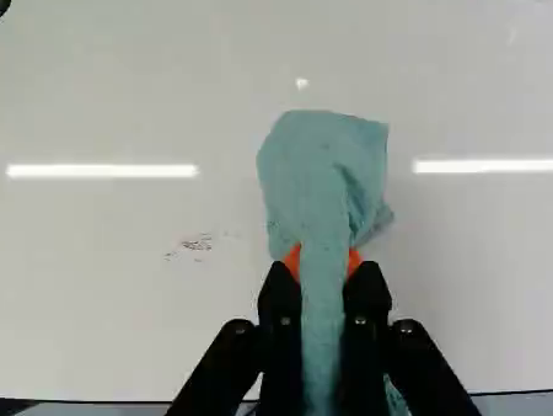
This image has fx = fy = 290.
The camera sees the towel at [317, 160] at a depth of 145mm.
Of the spot at [552, 142] and the spot at [533, 302], the one nearer the lens is the spot at [533, 302].
Of the spot at [25, 113] and the spot at [135, 320], the one in front from the camera's view is the spot at [135, 320].
Looking through the camera, the spot at [176, 74] is about 382mm away.
The spot at [25, 113] lies at a distance from the towel at [317, 160] of about 424mm.
The camera is separated from the spot at [130, 148] by 359mm.
